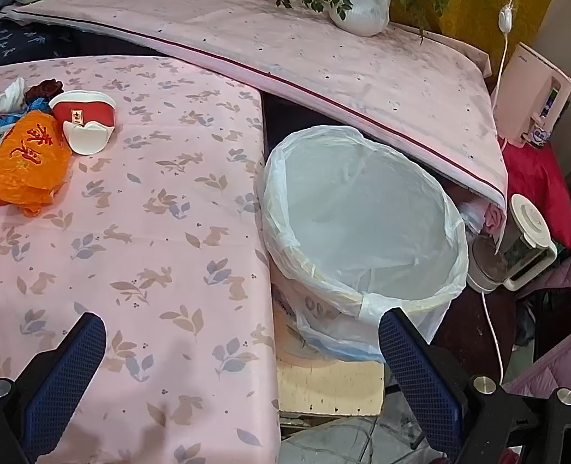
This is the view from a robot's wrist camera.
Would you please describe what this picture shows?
A gripper's two dark fingers are in front of a table with a pink leaf-patterned cloth that has some wrappers on it, beside a bin lined with a white plastic bag.

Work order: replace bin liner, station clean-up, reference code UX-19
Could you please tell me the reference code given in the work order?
UX-19

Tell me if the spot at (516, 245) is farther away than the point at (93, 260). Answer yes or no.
yes

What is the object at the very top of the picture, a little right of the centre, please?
A white pot with a plant

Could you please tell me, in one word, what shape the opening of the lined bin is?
Round

